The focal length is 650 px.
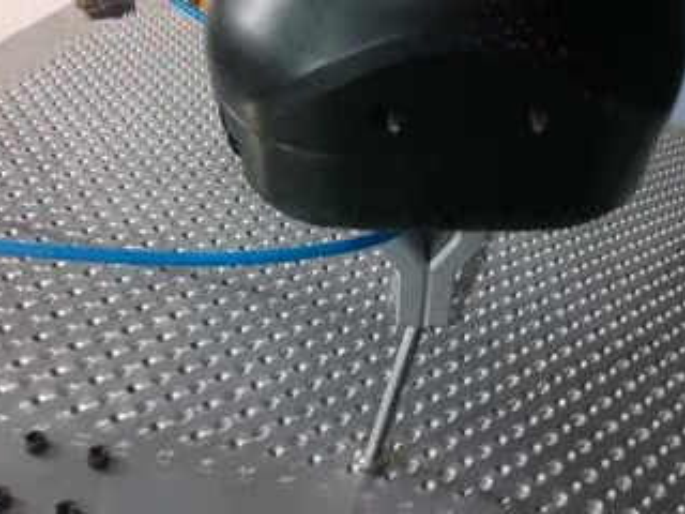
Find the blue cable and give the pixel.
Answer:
(133, 255)

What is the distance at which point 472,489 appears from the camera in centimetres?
33.2

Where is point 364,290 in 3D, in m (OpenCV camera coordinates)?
(0.016, 0.023, 0.449)

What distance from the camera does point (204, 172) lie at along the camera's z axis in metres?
0.531

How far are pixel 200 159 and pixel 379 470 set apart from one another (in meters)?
0.317

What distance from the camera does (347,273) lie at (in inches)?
18.09

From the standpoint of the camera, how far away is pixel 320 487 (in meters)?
0.319

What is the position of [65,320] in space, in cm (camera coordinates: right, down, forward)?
(-15.7, 3.6, 37.8)

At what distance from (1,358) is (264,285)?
155 millimetres

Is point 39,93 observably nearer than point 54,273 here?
No

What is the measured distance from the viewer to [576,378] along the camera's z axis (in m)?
0.414

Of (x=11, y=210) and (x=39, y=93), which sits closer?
(x=11, y=210)

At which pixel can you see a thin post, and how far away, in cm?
(394, 390), 30.2 cm

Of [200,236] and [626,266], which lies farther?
[626,266]

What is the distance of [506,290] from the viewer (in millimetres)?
477

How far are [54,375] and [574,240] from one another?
0.412 m

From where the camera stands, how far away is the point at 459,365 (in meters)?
0.404

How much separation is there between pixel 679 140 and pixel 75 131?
684 mm

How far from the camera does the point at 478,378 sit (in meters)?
0.398
